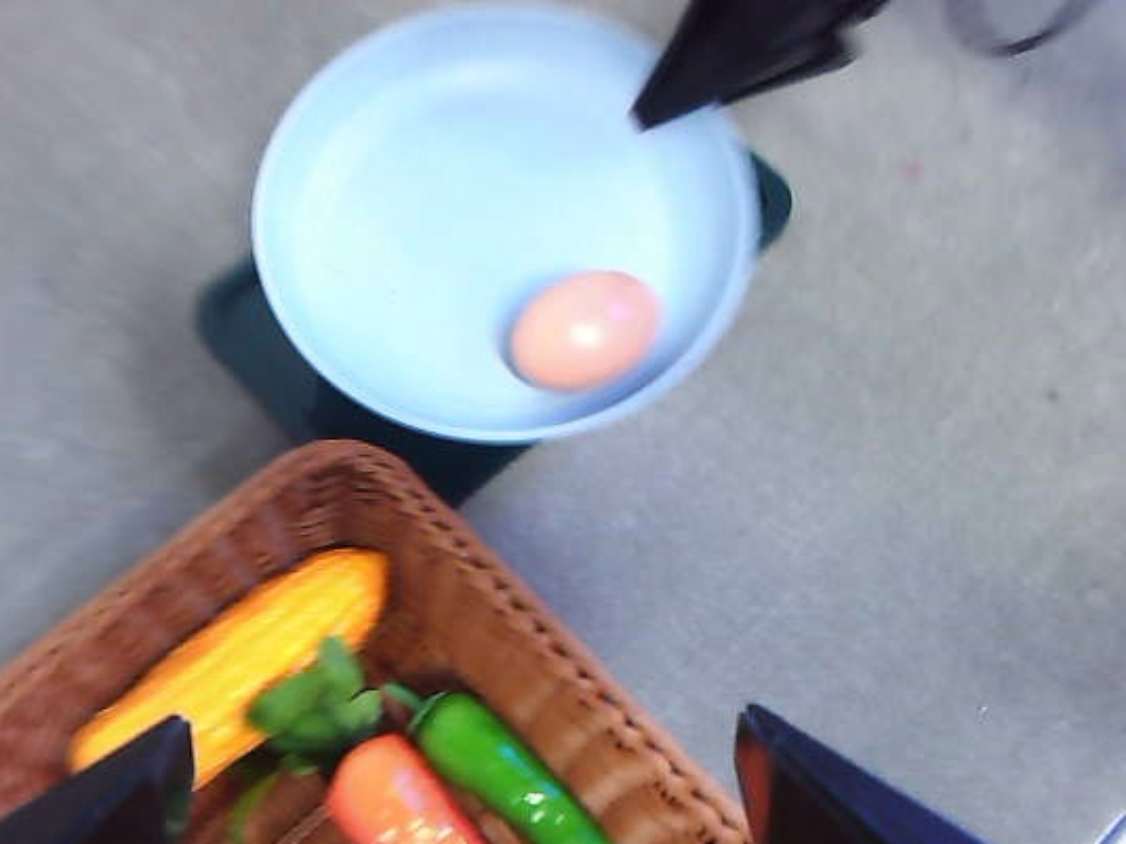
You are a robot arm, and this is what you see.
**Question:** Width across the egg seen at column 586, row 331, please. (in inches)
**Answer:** 2.1 inches.

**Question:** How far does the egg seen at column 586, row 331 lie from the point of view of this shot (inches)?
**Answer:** 13.5 inches.

